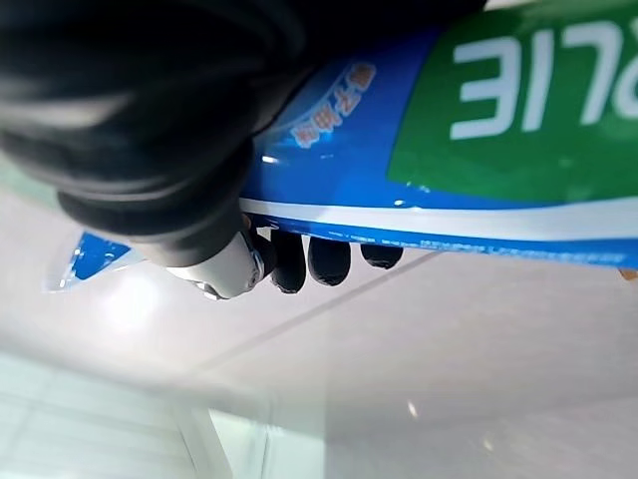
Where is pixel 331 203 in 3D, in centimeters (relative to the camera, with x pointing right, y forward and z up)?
(0.8, 9.7, 1.6)

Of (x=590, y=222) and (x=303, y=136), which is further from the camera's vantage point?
(x=303, y=136)

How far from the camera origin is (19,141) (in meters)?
0.06

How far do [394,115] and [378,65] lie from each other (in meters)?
0.01

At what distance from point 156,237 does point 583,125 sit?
3.60 inches

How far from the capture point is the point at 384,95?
7.6cm

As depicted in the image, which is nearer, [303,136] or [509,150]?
[509,150]

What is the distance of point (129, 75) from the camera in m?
0.05

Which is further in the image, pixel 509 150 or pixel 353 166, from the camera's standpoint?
pixel 353 166

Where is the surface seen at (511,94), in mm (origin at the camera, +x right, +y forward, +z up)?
(38, 58, 30)

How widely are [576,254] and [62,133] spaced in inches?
4.27

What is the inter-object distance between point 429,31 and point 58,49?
0.238 feet

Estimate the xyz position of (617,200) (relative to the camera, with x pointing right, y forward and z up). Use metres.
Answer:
(0.062, 0.062, 0.011)

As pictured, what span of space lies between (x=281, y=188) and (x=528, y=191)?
6.5cm

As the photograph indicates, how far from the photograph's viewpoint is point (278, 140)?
0.09 meters

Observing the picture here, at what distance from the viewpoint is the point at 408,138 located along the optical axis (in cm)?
7.2

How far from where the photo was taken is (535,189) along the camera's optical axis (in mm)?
61

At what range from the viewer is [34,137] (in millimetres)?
56

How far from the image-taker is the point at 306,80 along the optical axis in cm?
8.6

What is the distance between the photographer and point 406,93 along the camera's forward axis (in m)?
0.07
